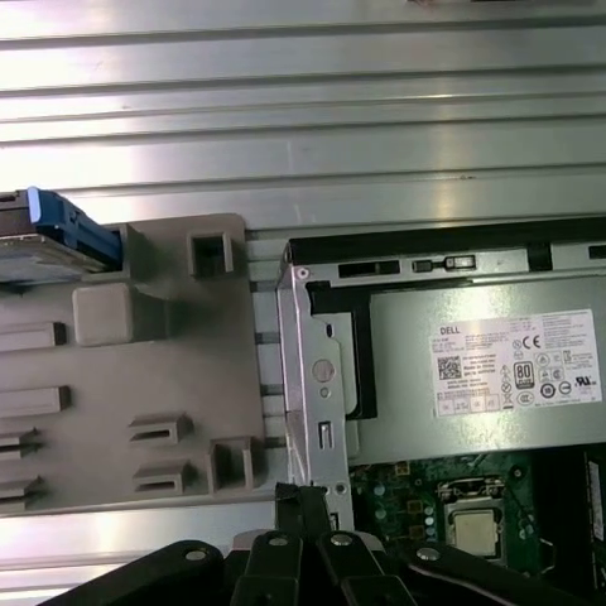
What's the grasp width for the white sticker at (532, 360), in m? 0.041 metres.
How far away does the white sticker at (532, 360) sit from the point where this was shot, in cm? 22.5 centimetres.
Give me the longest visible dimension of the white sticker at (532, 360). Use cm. 7.6 centimetres.
